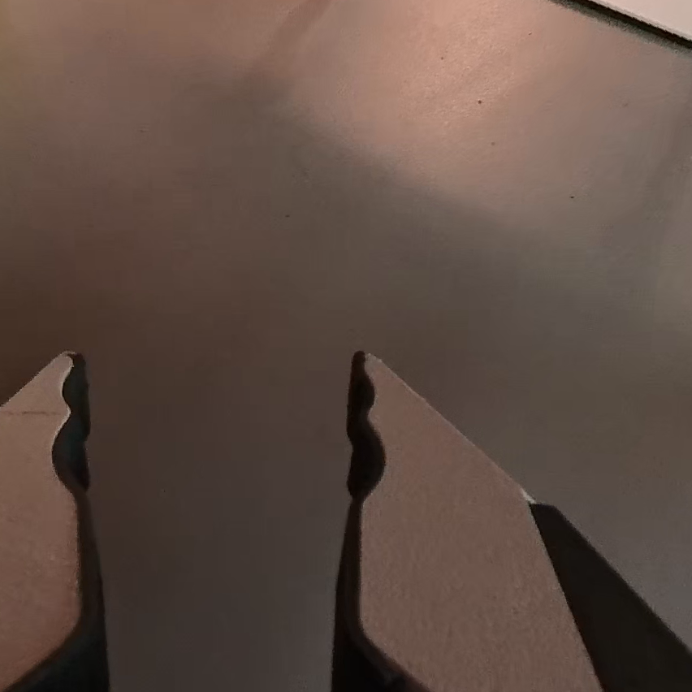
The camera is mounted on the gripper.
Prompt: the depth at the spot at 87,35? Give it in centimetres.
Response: 25.8

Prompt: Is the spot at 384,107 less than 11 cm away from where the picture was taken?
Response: Nope

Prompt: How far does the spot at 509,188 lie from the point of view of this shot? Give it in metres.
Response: 0.243

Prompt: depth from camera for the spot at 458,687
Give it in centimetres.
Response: 6.8

